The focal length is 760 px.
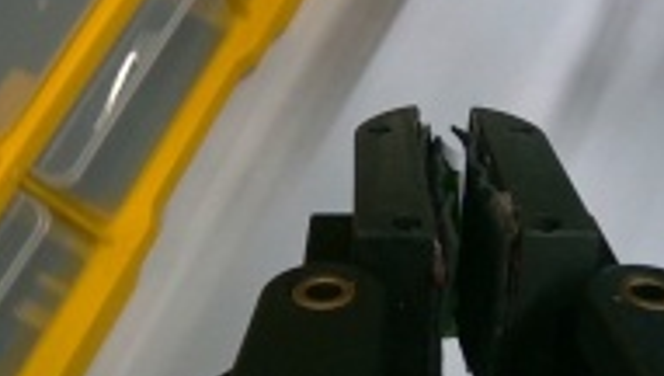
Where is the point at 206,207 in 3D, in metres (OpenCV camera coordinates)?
(-0.057, 0.008, 0.355)

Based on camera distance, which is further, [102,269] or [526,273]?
[102,269]

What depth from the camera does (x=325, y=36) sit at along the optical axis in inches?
14.89

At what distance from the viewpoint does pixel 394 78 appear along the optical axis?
36.7 centimetres

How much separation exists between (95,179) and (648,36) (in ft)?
0.868

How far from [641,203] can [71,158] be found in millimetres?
241

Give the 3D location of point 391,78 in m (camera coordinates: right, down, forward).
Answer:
(0.029, -0.054, 0.367)

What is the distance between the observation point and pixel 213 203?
0.355 m

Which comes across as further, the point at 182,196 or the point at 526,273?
the point at 182,196

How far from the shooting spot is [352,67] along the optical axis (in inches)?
14.61

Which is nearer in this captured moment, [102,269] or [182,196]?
[102,269]

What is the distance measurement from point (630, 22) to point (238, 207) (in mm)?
212

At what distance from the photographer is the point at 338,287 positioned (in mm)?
74

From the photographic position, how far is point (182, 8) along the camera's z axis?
0.920ft

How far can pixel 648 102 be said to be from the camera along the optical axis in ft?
1.147

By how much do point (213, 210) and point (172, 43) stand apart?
82 millimetres

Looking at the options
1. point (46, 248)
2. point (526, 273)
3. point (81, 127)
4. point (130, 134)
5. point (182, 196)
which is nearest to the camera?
point (526, 273)

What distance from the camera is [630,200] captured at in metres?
0.336

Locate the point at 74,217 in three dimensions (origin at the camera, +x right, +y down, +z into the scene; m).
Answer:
(-0.097, 0.011, 0.292)

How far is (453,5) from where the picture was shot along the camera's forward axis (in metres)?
0.376

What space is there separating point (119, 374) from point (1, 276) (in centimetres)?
9.8

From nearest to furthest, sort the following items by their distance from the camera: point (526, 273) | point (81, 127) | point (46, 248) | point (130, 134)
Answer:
point (526, 273), point (81, 127), point (46, 248), point (130, 134)

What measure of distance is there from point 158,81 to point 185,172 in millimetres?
58
